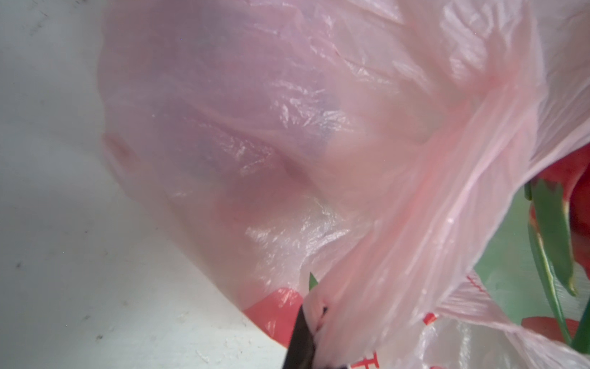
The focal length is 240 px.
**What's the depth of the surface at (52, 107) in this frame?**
Looks like 12.3 centimeters.

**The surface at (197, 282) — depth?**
Looks like 15.5 centimeters.

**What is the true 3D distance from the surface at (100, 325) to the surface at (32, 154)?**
approx 8.1 centimeters

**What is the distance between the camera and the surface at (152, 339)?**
Approximately 13.8 centimeters.

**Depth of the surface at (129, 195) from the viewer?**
That's 13.8 centimeters.

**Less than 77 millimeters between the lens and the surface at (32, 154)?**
no

